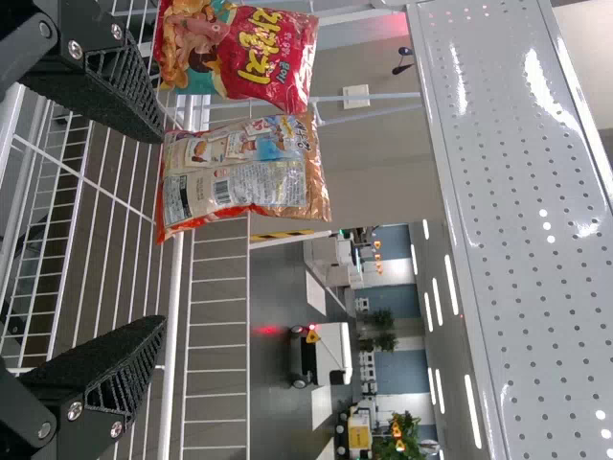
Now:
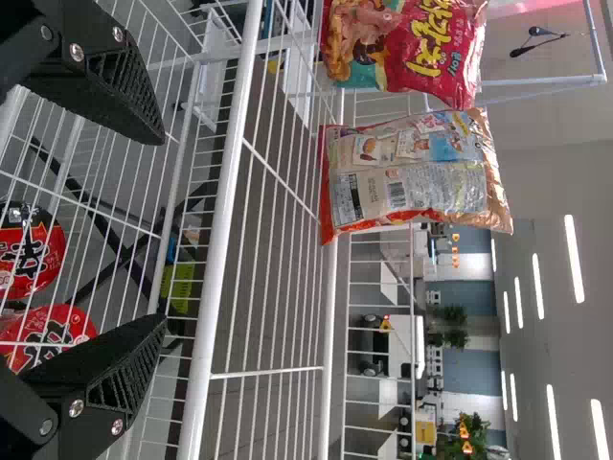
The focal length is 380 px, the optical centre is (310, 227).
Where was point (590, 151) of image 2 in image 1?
hidden
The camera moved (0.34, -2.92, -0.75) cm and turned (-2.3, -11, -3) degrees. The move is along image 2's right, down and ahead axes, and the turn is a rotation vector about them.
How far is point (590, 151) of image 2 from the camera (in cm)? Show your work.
Same point in image 1: hidden, so can't triangulate
Estimated depth ~ 138.8 cm
